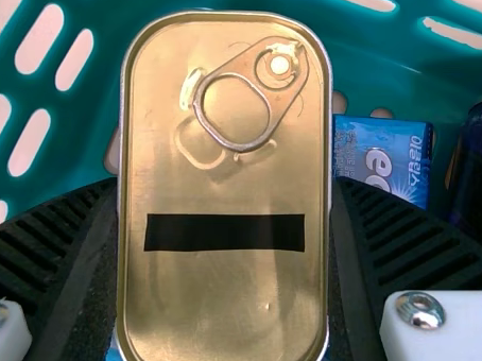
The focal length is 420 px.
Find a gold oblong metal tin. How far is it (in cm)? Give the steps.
Pixel: (224, 314)
Edges: (119, 201), (330, 205)
Size in pixels = √((330 − 119)² + (205 − 201)²) = 211 px
Real size ≈ 5.8 cm
Depth = focal length × real size ÷ size in pixels = 420 × 5.8 ÷ 211 = 11.5 cm
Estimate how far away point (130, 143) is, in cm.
11.5
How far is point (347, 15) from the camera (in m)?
0.142
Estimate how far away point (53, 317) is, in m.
0.074
